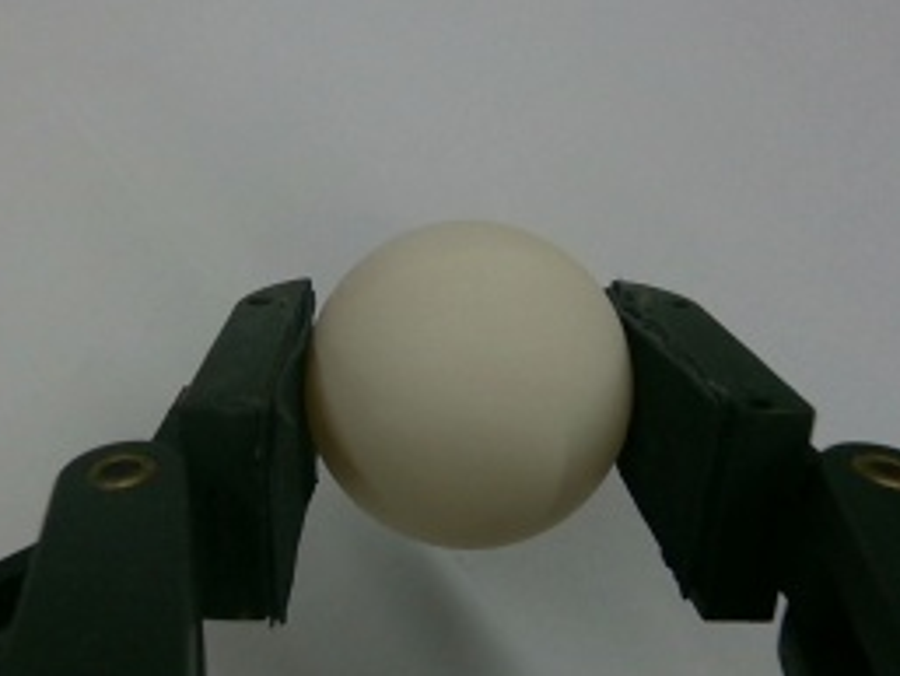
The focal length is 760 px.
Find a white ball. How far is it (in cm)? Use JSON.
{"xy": [467, 362], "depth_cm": 8.1}
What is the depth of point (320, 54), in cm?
19.2
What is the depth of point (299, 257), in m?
0.164
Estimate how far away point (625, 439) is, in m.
0.092
